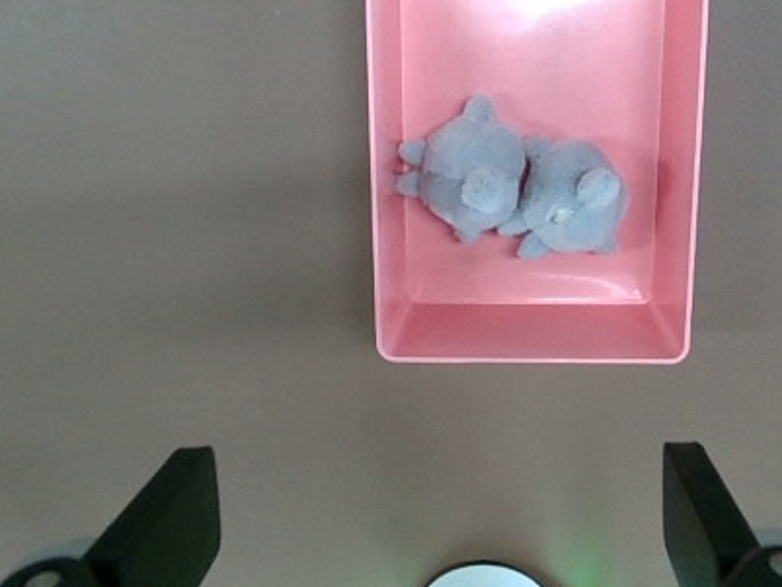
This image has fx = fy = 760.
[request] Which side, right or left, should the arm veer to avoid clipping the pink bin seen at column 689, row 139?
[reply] Left
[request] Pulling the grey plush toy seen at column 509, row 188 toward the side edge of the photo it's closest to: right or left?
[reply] Right
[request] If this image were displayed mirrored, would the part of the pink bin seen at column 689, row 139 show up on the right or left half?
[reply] Left
